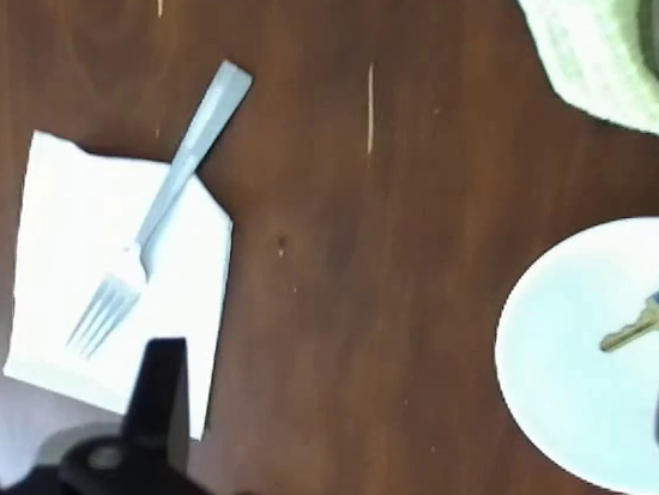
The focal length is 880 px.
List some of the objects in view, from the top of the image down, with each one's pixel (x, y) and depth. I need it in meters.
white paper napkin: [79, 209], 0.540 m
silver fork: [122, 284], 0.542 m

